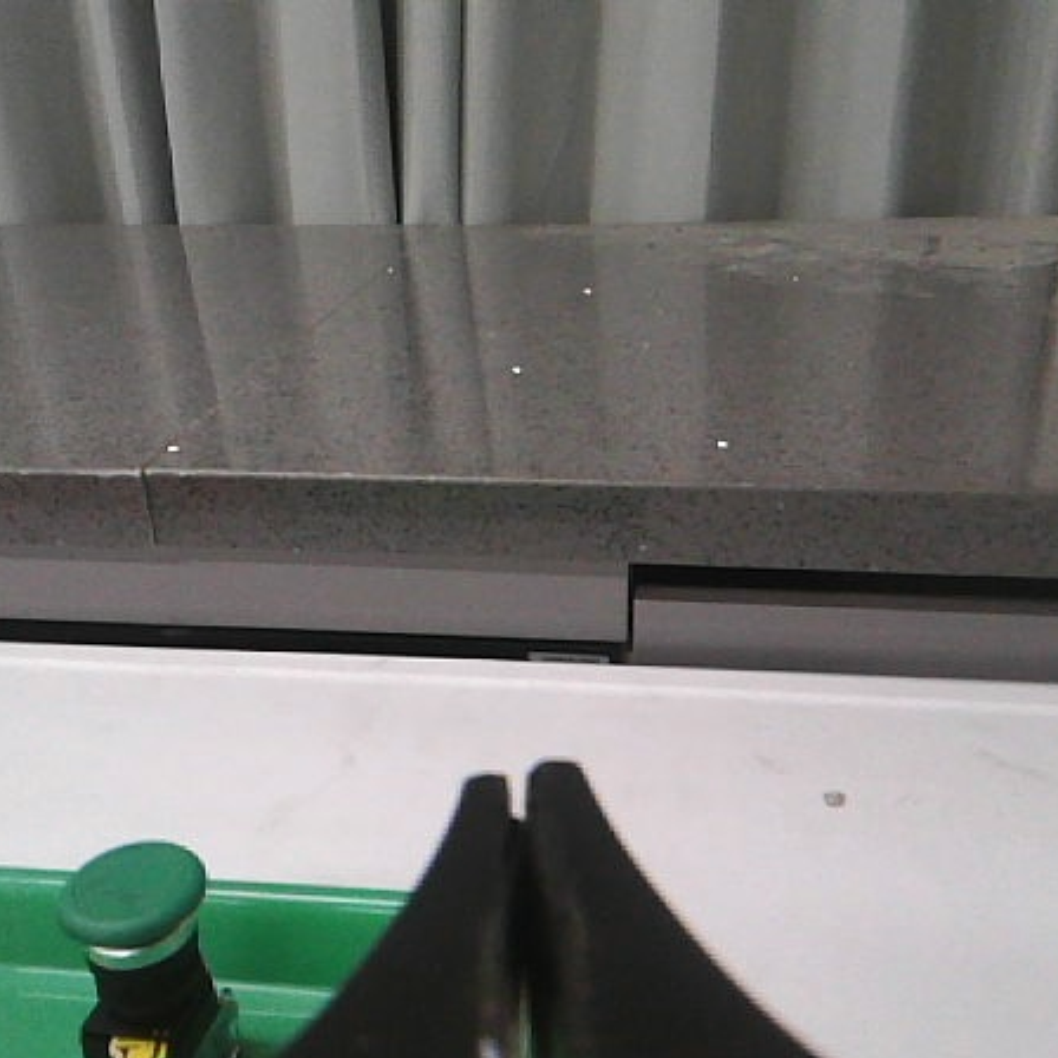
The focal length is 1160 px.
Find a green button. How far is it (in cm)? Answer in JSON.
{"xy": [133, 896], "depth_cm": 30.9}
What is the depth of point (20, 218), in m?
1.041
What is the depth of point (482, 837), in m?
0.096
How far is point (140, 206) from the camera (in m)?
1.029
